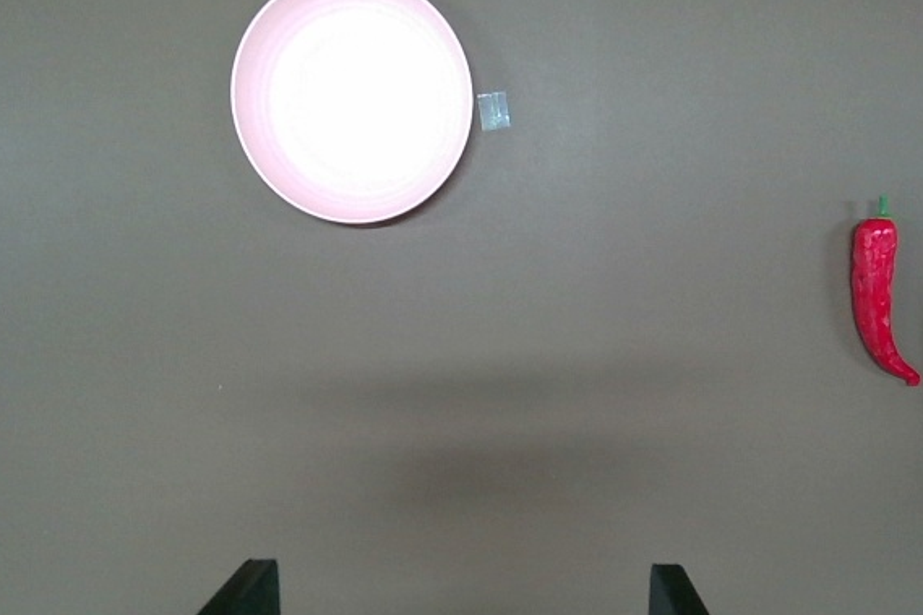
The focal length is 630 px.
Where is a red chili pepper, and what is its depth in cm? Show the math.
Pixel: (878, 232)
Edges: (867, 220), (890, 373)
Span in pixels = √((890 − 867)² + (373 − 220)²) = 155 px
True span ≈ 14.1 cm
Depth = focal length × true span ÷ span in pixels = 630 × 14.1 ÷ 155 = 57.3 cm
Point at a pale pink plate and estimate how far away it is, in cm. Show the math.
Pixel: (351, 86)
Edges: (241, 41), (462, 151)
Span in pixels = √((462 − 241)² + (151 − 41)²) = 247 px
True span ≈ 19.7 cm
Depth = focal length × true span ÷ span in pixels = 630 × 19.7 ÷ 247 = 50.2 cm
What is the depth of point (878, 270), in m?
0.54
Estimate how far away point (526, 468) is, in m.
0.59
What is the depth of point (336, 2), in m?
0.51
